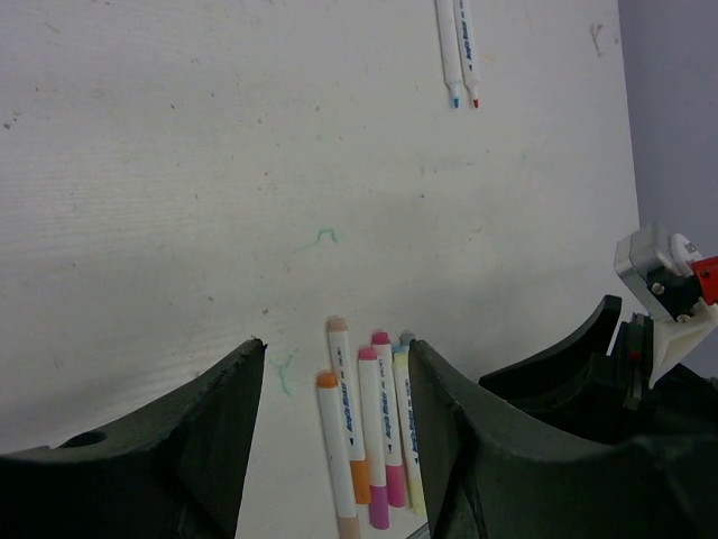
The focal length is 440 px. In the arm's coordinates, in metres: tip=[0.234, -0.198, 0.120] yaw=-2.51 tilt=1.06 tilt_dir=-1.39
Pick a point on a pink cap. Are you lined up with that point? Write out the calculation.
Pink cap: at (395, 472)
Where the gripper would land, going straight down: (219, 328)
Gap right in the image ≈ 0.123 m
Gap up in the image ≈ -0.104 m
Image right, in the arm's axes = (cos(yaw), sin(yaw)) = (cos(-2.51), sin(-2.51)) = (-0.807, -0.590)
Image up, in the arm's axes = (-sin(yaw), cos(yaw)) = (0.590, -0.807)
Move = gap right × image right + gap up × image up = 0.123 × (-0.807, -0.590) + (-0.104) × (0.590, -0.807) = (-0.161, 0.011) m
Goal = tip + move = (0.234, -0.198) + (-0.161, 0.011) = (0.073, -0.187) m
Length of the move = √((-0.161)² + 0.011²) = 0.161 m
Lined up (within 0.02 m)? 0.161 ≥ 0.02, so no
